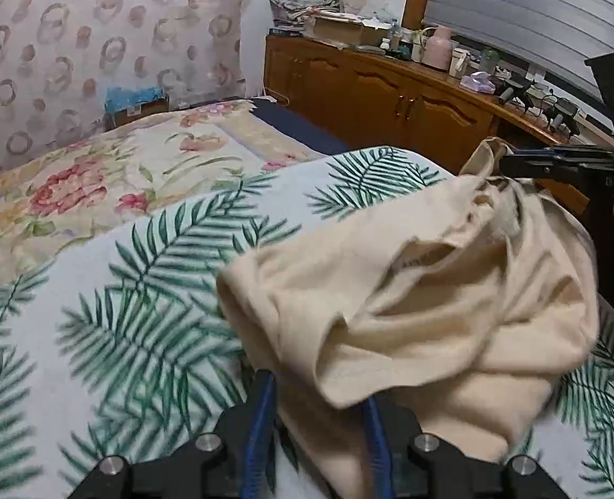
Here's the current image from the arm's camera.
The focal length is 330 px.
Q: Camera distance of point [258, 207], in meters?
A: 0.256 m
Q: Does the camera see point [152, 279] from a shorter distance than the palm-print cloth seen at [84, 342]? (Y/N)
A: N
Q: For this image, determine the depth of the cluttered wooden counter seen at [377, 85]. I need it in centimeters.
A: 139.6 cm
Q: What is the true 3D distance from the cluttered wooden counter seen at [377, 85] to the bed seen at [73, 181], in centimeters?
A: 131.1 cm
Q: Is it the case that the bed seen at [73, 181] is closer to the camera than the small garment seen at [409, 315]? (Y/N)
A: N
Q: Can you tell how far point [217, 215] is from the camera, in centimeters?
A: 24.2 cm
